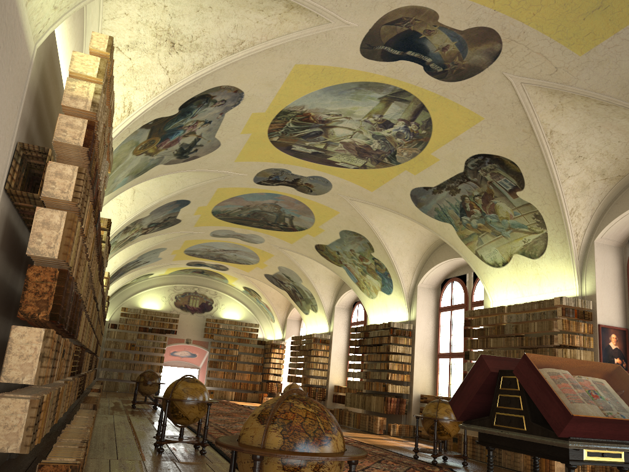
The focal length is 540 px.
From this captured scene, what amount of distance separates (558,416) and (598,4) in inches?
254

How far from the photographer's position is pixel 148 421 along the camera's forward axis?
15.8 metres

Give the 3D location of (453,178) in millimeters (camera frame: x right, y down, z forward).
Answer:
(3553, -1745, 13909)

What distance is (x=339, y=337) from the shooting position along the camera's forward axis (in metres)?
26.8

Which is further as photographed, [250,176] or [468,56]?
[250,176]

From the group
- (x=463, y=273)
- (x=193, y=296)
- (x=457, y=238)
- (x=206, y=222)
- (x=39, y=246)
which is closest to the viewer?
(x=39, y=246)

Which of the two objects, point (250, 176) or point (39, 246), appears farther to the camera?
point (250, 176)

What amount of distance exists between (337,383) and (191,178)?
46.6ft

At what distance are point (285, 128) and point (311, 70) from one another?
276cm

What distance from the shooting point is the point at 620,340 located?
12310mm

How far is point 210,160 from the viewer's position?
14381mm

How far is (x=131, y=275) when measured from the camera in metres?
30.8

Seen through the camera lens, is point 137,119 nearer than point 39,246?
No

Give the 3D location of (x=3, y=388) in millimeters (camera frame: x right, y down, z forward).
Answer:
(-3858, 1750, 6754)

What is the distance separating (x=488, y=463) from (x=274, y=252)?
789 inches

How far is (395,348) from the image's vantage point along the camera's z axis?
19043mm

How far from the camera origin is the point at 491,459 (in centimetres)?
604

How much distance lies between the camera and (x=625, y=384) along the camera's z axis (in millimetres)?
5456

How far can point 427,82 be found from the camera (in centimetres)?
1084

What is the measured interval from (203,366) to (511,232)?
26081 millimetres

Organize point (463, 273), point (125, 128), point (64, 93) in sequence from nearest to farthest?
point (64, 93) < point (125, 128) < point (463, 273)

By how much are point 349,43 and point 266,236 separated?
47.6ft

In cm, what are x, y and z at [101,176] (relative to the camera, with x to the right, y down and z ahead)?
(-288, -95, 738)
